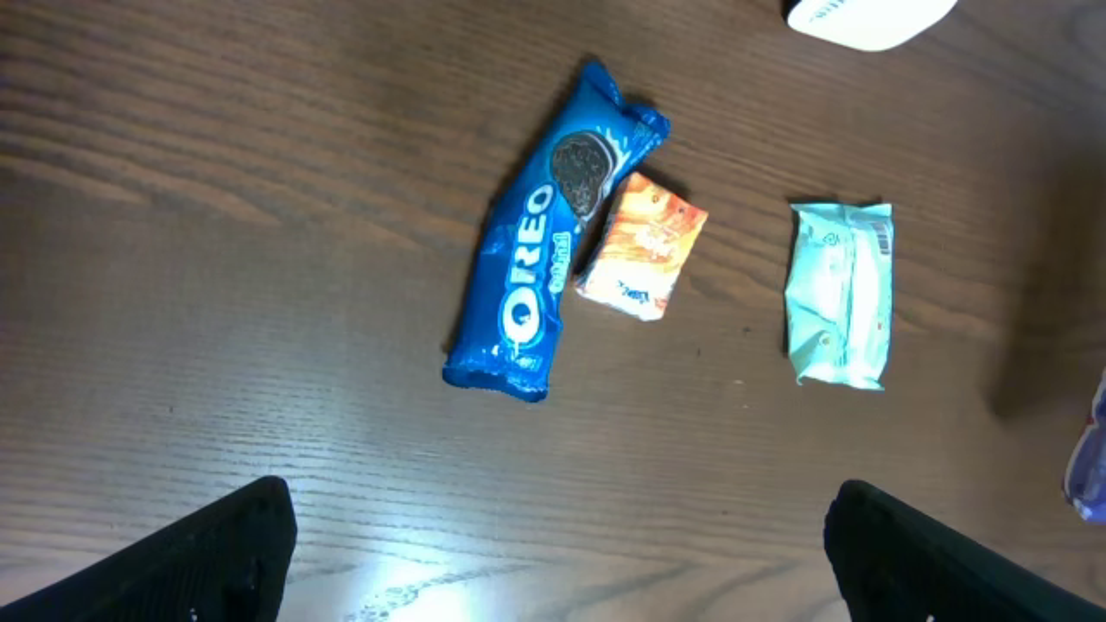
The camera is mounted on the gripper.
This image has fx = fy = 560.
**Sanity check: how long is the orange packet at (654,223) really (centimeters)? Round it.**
I'd say 7 centimeters.

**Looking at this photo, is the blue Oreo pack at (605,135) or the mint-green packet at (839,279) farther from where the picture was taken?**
The mint-green packet is further away.

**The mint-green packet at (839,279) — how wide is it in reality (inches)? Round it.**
It measures about 3 inches.

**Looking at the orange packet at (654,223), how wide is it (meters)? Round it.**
0.05 meters, roughly.

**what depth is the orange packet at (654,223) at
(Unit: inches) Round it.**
It's about 12 inches away.

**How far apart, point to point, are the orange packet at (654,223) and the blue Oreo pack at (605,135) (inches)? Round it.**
2 inches

